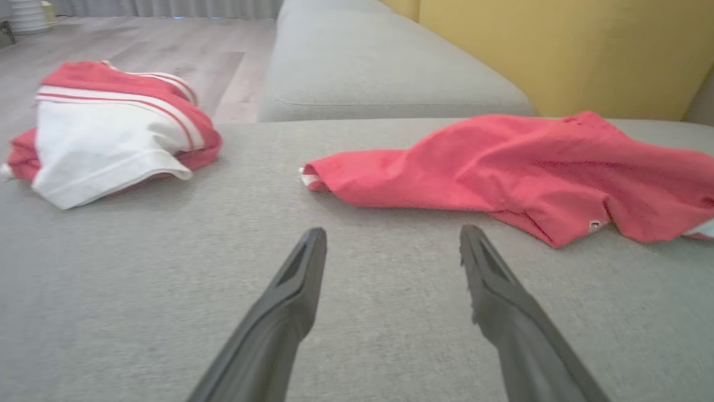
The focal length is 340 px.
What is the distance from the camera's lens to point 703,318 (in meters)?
0.195

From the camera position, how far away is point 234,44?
7.864ft

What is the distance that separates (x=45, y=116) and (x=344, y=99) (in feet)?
1.359

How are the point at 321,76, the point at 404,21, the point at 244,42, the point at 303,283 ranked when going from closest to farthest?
the point at 303,283 → the point at 321,76 → the point at 404,21 → the point at 244,42

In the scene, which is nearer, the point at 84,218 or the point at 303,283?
the point at 303,283

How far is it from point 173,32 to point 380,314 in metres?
3.115

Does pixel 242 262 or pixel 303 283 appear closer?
pixel 303 283

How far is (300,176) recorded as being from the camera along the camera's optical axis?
1.042ft

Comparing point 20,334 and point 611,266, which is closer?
point 20,334

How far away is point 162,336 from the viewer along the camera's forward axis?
7.63 inches

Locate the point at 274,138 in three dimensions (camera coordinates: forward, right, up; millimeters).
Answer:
(392, -91, 70)

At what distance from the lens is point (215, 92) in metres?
1.598

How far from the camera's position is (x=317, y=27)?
1.019 metres

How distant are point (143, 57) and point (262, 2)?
5.311 feet

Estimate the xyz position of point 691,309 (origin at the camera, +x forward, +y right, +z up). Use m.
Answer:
(0.200, 0.226, -0.073)

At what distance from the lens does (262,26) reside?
296.1 centimetres

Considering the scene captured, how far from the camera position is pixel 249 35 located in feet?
8.834

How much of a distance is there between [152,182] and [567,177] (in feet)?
1.142

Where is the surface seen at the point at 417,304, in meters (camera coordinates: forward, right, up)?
(0.206, 0.037, -0.064)

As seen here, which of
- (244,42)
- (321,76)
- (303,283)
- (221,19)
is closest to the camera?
(303,283)

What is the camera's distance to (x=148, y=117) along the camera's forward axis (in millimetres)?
292

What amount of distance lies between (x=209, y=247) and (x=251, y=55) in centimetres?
221.0

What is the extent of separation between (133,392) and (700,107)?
1014mm
